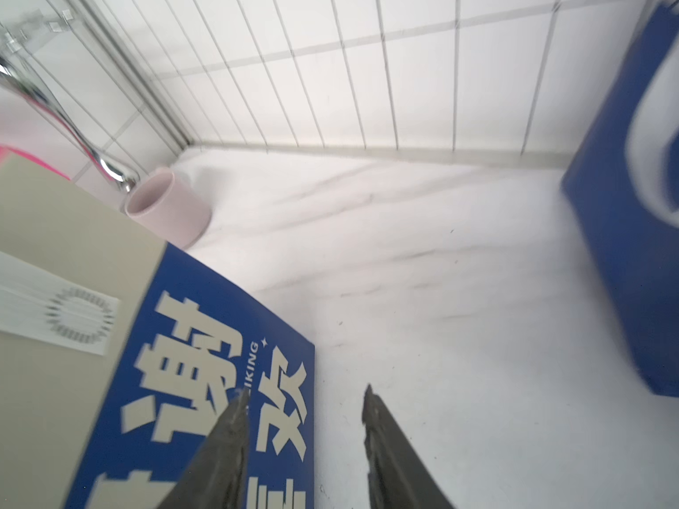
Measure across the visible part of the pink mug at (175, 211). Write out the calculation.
Actual size ≈ 12.2 cm
Edge pixels: (139, 185), (202, 231)
Size in pixels = √((202 - 139)² + (231 - 185)²) = 78 px
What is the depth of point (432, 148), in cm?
41.0
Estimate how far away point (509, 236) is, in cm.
29.7
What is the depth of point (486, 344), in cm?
25.6
